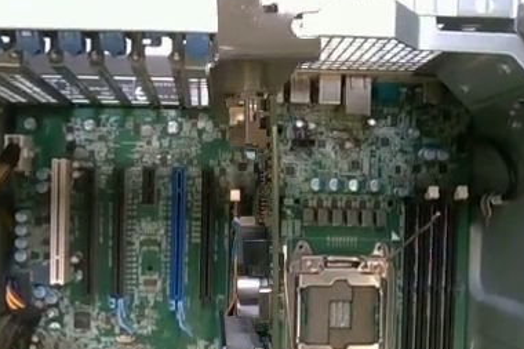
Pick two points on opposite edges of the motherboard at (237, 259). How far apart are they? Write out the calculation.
Physical size ≈ 32.1 cm
Edges: (10, 259), (465, 259)
Size in pixels = 465 − 10 = 455 px
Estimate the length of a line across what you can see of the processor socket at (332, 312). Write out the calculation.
Physical size ≈ 7.6 cm
Edges: (287, 310), (393, 315)
Size in pixels = √((393 − 287)² + (315 − 310)²) = 106 px
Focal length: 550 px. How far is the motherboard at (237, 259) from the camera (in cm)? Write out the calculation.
Depth = focal length × physical size / size in pixels = 550 × 32.1 / 455 = 38.8 cm
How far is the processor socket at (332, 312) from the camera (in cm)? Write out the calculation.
Depth = focal length × physical size / size in pixels = 550 × 7.6 / 106 = 39.4 cm
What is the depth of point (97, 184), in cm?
38.0
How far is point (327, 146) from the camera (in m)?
0.381
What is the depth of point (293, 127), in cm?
37.7
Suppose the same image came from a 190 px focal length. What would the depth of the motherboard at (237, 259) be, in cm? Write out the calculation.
Depth = focal length × physical size / size in pixels = 190 × 32.1 / 455 = 13.4 cm
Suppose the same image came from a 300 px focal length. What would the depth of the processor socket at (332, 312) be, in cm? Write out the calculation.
Depth = focal length × physical size / size in pixels = 300 × 7.6 / 106 = 21.5 cm
